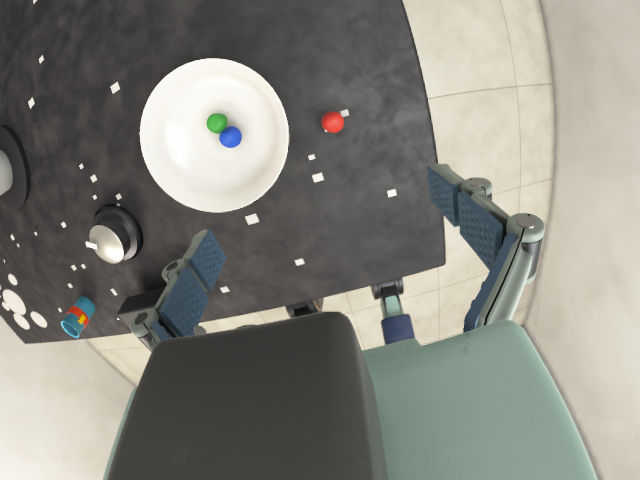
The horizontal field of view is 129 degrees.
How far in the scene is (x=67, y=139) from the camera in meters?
0.32

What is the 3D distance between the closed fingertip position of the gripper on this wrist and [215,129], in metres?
0.23

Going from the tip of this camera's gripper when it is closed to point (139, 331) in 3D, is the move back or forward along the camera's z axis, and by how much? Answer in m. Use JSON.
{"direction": "back", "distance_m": 0.068}

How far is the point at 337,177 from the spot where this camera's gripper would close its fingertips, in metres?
0.23

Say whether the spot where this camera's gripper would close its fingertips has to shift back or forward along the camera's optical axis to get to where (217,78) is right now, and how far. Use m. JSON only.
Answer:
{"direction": "forward", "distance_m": 0.121}

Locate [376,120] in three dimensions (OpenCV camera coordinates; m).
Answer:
(0.074, -0.156, 0.345)

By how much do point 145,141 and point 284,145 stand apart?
0.18 metres

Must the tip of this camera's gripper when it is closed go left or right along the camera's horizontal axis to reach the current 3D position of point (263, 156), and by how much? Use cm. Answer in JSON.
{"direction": "left", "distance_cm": 7.2}

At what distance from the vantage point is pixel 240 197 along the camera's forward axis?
0.35 meters

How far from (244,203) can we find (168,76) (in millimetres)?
184

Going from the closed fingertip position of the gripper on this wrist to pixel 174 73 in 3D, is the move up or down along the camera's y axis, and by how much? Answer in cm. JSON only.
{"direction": "up", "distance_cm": 17.3}

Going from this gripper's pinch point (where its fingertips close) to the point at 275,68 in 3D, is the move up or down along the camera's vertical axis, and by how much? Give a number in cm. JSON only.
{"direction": "up", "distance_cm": 19.7}

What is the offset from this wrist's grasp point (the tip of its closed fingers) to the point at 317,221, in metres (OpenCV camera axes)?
(-0.003, -0.012, 0.252)

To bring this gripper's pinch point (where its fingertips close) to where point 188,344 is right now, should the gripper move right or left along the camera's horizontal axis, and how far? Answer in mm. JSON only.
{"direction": "left", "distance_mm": 18}

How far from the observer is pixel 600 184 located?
2.553 feet

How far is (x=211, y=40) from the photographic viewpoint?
0.28 metres

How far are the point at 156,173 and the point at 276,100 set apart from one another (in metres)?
0.18

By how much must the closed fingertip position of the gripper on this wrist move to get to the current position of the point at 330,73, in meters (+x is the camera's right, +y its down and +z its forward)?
(0.013, -0.191, 0.140)

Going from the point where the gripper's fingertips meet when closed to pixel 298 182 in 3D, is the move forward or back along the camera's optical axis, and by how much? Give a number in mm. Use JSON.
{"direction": "forward", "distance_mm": 218}

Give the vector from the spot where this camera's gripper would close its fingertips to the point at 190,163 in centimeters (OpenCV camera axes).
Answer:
(-17.7, -8.9, 18.2)
